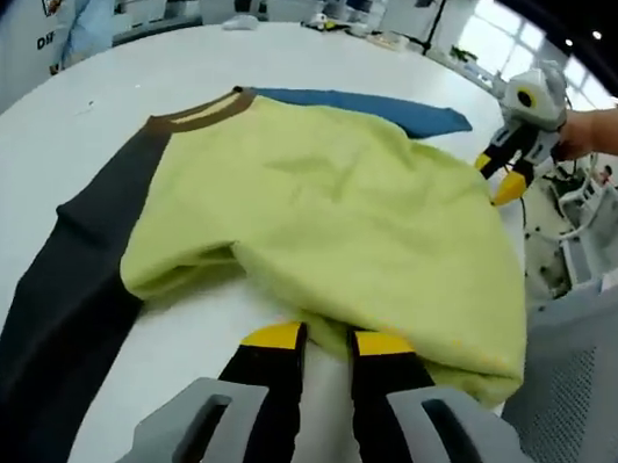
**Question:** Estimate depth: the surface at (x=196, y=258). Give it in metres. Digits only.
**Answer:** 0.130

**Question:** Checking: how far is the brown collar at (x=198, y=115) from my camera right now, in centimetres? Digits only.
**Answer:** 22.4

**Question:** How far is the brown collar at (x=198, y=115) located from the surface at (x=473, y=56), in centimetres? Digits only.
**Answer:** 426.1

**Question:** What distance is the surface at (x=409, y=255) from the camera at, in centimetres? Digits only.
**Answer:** 16.1

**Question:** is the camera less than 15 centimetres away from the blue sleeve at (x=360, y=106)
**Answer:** nope

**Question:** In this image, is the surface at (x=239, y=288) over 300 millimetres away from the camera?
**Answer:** nope

